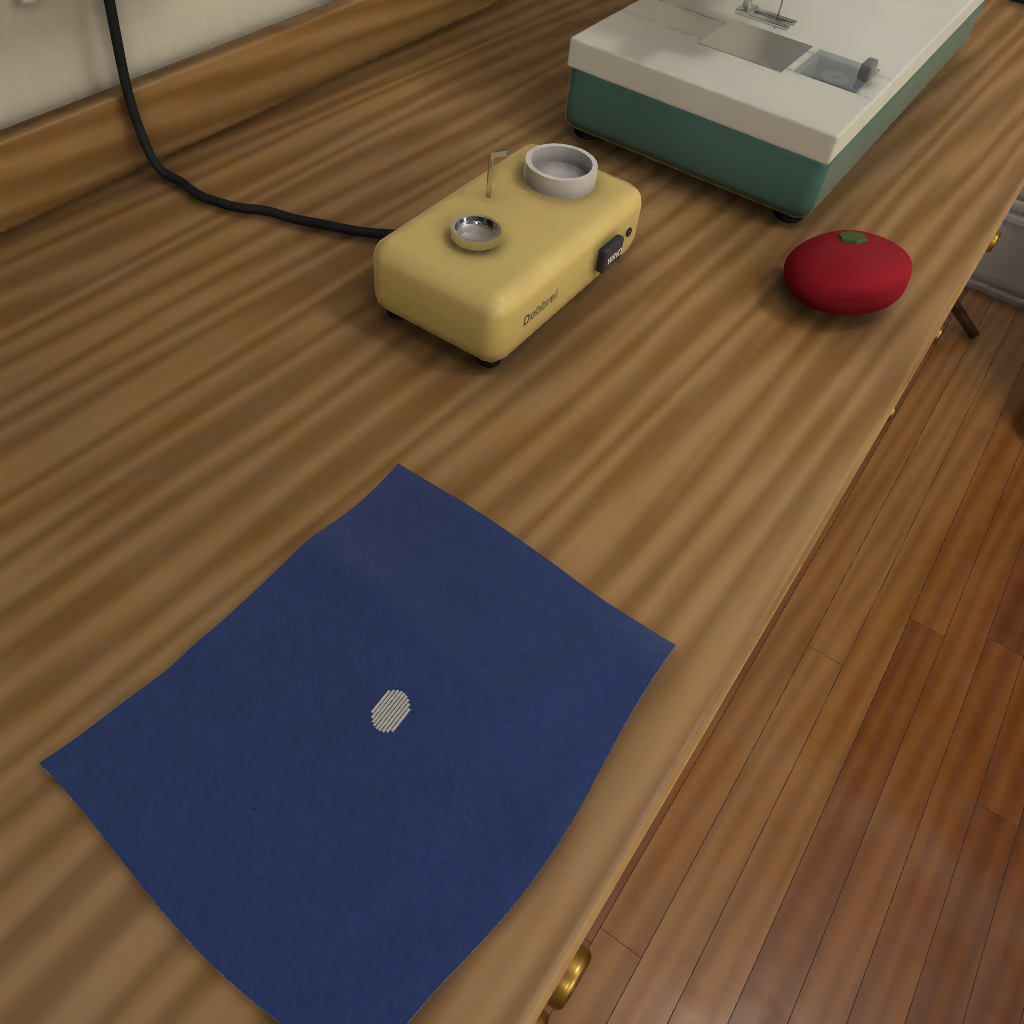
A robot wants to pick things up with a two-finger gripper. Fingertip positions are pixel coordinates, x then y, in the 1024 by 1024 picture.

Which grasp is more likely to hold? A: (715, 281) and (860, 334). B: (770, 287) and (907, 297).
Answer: B

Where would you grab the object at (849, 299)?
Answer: [[767, 263], [910, 313]]

